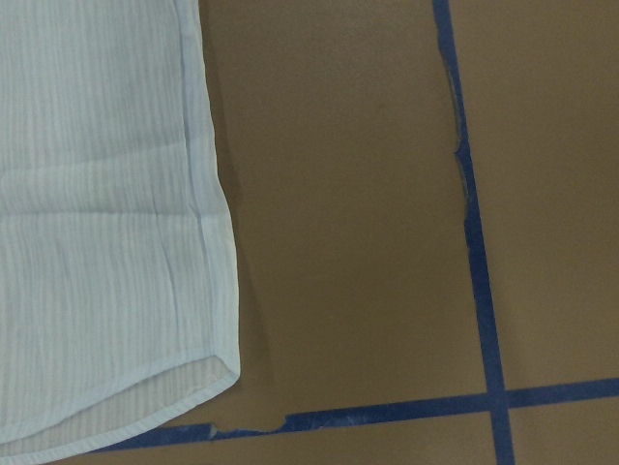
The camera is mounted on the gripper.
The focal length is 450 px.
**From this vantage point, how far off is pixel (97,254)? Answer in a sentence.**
Relative to the camera, pixel (97,254) sits at a depth of 10 inches.

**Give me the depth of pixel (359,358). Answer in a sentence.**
In camera coordinates, pixel (359,358) has a depth of 10 inches.

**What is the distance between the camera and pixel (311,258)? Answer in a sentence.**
The z-distance from the camera to pixel (311,258) is 10 inches.

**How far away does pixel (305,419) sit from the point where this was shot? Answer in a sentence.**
Looking through the camera, pixel (305,419) is about 10 inches away.

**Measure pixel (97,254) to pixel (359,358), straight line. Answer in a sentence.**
The distance of pixel (97,254) from pixel (359,358) is about 6 inches.

